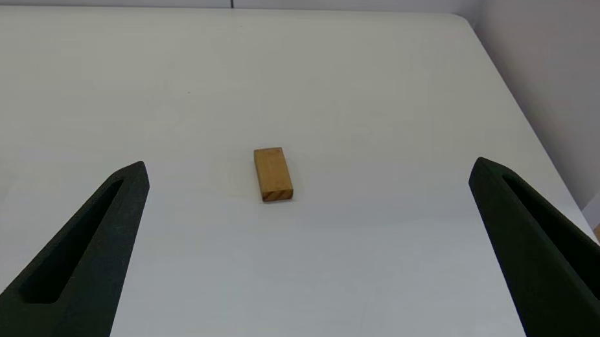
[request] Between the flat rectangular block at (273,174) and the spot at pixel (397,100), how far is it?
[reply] 21.6 centimeters
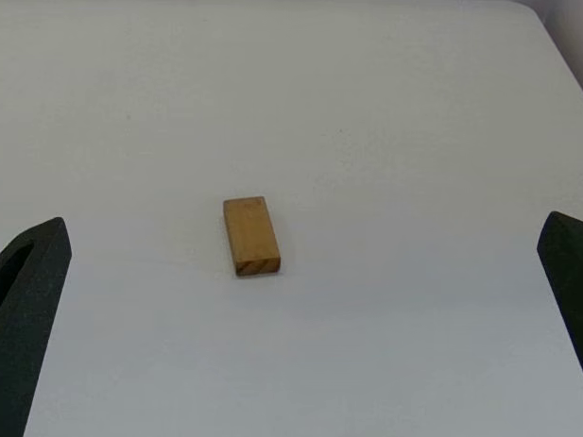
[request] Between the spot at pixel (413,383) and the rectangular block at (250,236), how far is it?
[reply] 13.7 centimeters
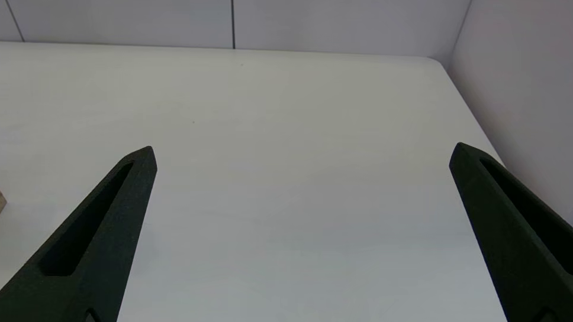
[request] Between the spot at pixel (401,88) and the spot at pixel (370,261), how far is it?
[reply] 35.9 centimeters
